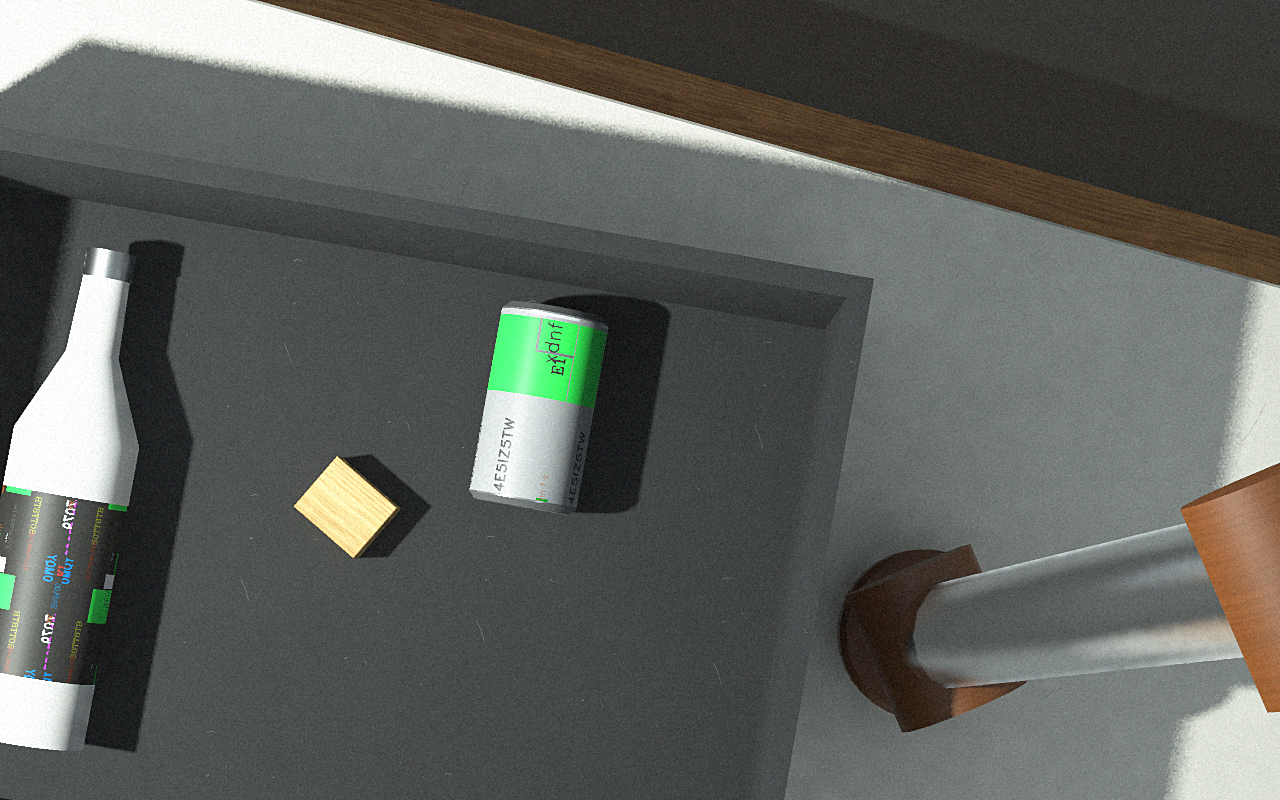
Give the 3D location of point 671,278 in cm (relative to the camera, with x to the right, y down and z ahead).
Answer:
(1.8, -6.9, 161.9)

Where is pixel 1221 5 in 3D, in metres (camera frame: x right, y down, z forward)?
(0.366, -0.248, 1.786)

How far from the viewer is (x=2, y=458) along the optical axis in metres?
1.770

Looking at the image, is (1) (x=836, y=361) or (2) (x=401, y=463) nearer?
(1) (x=836, y=361)

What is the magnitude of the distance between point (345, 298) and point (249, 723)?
0.887 feet

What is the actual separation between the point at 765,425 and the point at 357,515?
0.848 ft

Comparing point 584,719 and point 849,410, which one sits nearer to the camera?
point 849,410

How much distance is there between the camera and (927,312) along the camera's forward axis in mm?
1773

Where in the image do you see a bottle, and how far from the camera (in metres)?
[66, 520], 1.693 metres

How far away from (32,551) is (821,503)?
1.586ft

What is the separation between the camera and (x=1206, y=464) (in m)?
1.766

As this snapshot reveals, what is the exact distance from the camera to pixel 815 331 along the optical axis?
1770 mm

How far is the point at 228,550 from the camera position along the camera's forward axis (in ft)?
5.792

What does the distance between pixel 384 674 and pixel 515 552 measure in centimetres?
11.1

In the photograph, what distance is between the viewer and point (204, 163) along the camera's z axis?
1561mm

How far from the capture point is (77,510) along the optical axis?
1.695m

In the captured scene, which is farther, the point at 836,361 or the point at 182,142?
the point at 182,142

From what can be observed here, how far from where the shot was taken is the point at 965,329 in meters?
1.772
